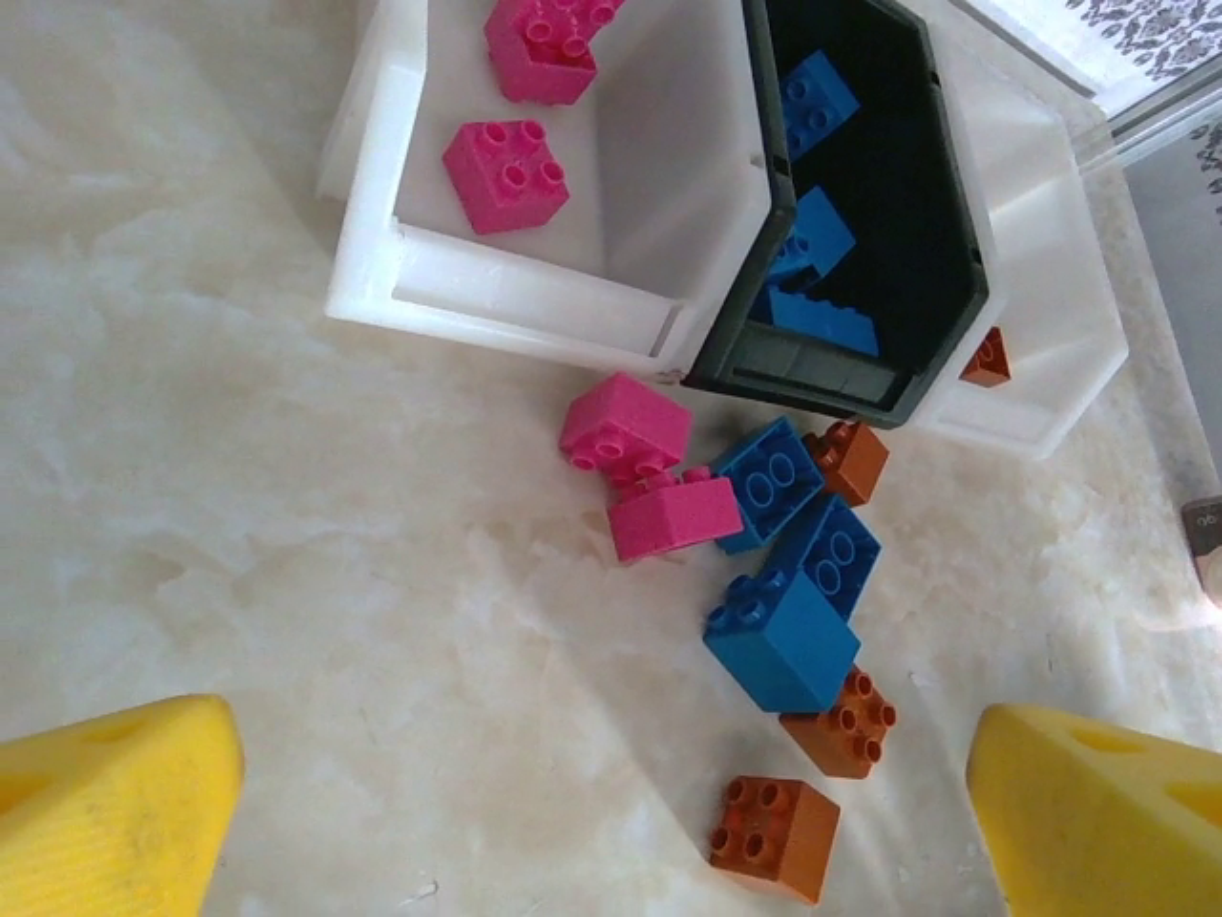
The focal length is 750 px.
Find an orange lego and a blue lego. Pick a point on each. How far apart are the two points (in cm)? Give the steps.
Orange lego: pixel (774, 835), depth ~ 23.4 cm
Blue lego: pixel (774, 635), depth ~ 25.0 cm
Difference in the image plane ~ 6.0 cm
Depth difference = 25.0 - 23.4 = 1.6 cm
Straight-line distance = sqrt(difference in the image plane**2 + depth difference**2) = sqrt(6.0**2 + 1.6**2) = 6.2 cm
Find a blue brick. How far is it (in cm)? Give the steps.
Pixel: (816, 100)
Edge pixels: (786, 78), (828, 132)
Size in pixels = sqrt((828 - 786)**2 + (132 - 78)**2) = 68 px
Real size ~ 3.0 cm
Distance = focal length * real size / size in pixels = 750 * 3.0 / 68 = 33.1 cm
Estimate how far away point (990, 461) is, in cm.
41.6
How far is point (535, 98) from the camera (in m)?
0.287
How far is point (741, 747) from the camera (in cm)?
26.8
